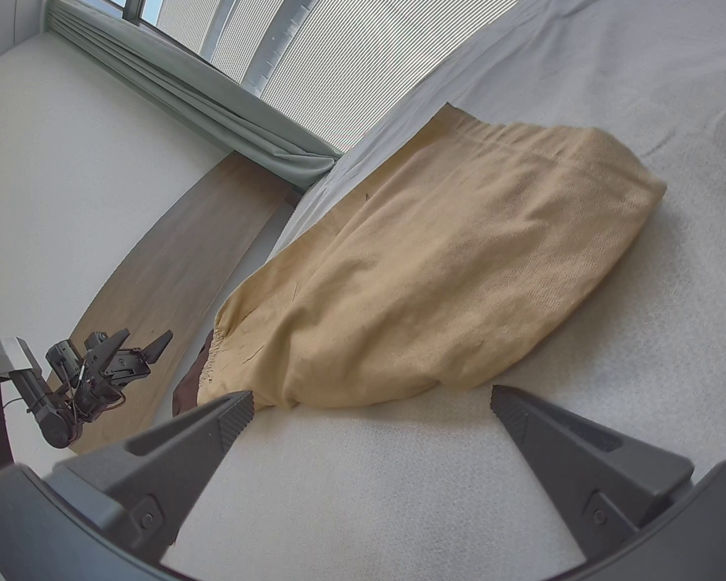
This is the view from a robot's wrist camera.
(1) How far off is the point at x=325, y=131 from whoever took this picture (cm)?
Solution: 110.5 cm.
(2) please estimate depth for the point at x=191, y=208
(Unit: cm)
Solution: 97.1 cm.
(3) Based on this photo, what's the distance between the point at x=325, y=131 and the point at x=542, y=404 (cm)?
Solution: 133.6 cm.
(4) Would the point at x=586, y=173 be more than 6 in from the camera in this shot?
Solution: No.
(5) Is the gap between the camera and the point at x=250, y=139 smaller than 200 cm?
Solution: Yes.
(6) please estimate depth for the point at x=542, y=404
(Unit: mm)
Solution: 64 mm.
